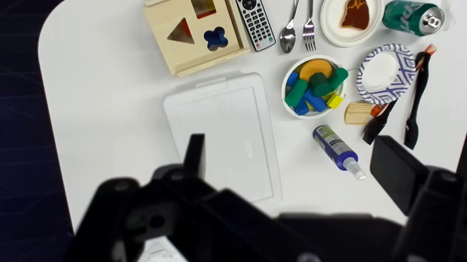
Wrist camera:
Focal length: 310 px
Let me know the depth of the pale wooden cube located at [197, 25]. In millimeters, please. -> 556 mm
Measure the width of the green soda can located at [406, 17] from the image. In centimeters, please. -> 6.4 cm
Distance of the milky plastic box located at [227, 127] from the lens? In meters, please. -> 0.638 m
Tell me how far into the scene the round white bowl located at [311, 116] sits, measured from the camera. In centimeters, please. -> 72.4 cm
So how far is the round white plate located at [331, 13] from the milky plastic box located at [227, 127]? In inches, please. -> 13.5 in
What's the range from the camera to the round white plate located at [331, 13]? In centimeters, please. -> 68.9 cm
